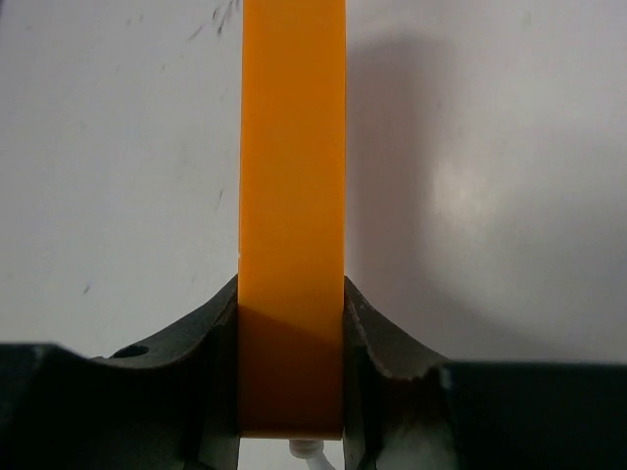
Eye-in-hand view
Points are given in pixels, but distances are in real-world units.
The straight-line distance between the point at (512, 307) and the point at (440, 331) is 3.2 cm.
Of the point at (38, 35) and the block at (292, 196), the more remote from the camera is the point at (38, 35).
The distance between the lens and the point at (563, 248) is 14.8 cm.
